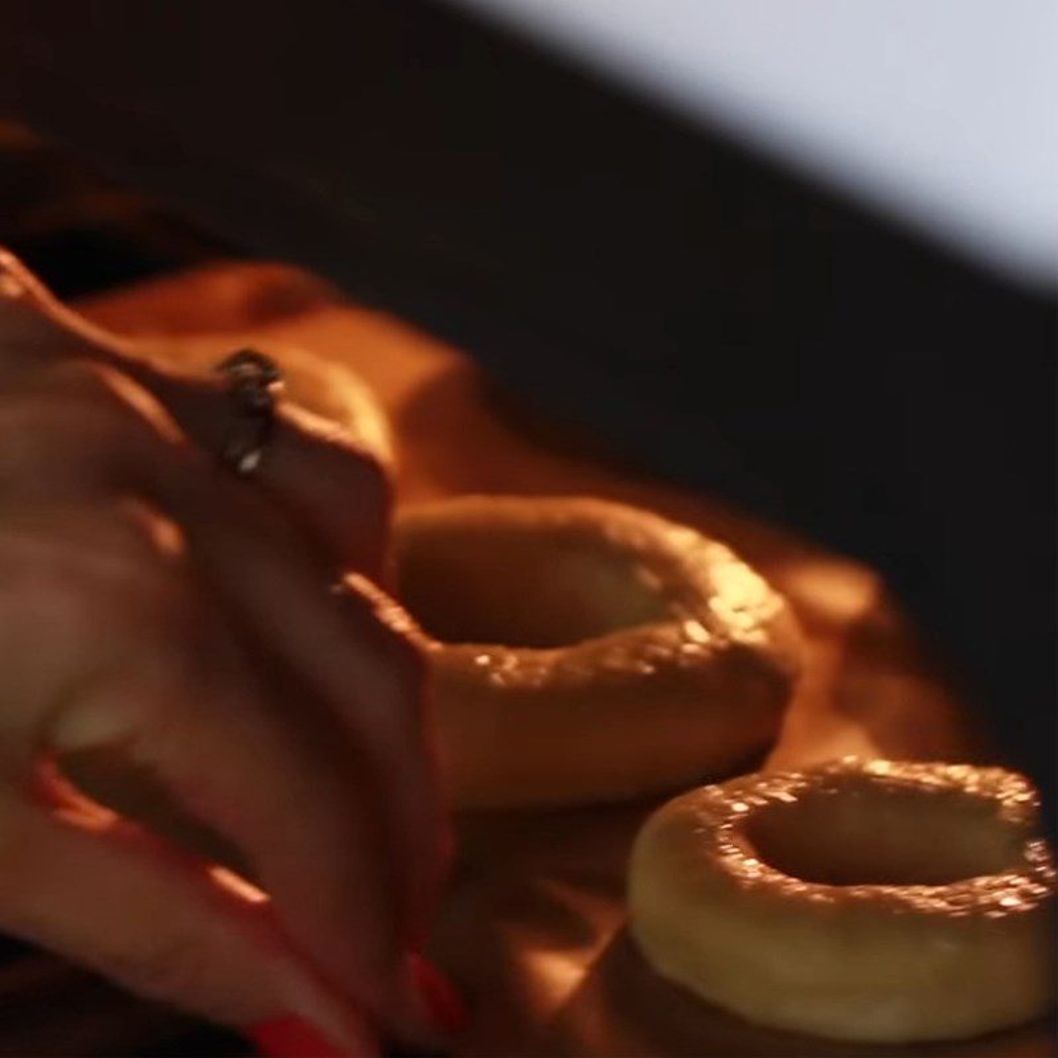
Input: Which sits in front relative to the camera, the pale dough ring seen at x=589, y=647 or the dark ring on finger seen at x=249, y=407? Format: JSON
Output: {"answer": "dark ring on finger"}
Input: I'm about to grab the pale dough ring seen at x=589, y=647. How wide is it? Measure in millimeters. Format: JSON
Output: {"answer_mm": 65}
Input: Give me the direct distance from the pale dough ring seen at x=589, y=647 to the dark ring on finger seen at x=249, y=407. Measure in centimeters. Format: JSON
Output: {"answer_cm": 11.7}
